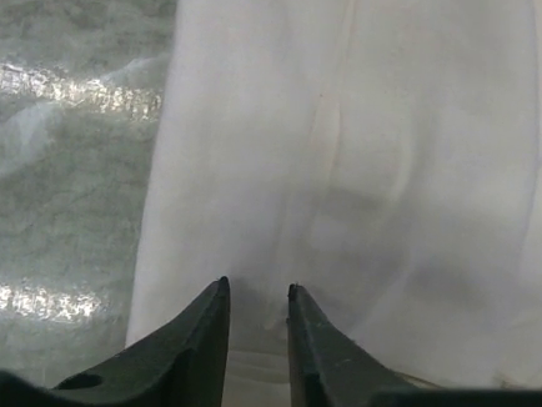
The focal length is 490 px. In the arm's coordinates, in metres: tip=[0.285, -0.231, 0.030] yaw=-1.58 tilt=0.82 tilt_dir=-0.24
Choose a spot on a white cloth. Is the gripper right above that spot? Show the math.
White cloth: at (420, 127)
Going straight down, the gripper lands at: (249, 285)
Gap right in the picture ≈ 0.059 m
Gap up in the picture ≈ 0.054 m
Picture right, in the arm's axes = (cos(yaw), sin(yaw)) = (cos(-1.58), sin(-1.58)) = (-0.009, -1.000)
Picture up, in the arm's axes = (-sin(yaw), cos(yaw)) = (1.000, -0.009)
Move = gap right × picture right + gap up × picture up = 0.059 × (-0.009, -1.000) + 0.054 × (1.000, -0.009) = (0.053, -0.059) m
Target = tip + move = (0.285, -0.231) + (0.053, -0.059) = (0.338, -0.290) m
Distance to move = √(0.053² + (-0.059)²) = 0.079 m
Lined up (within 0.02 m)? 0.079 ≥ 0.02, so no
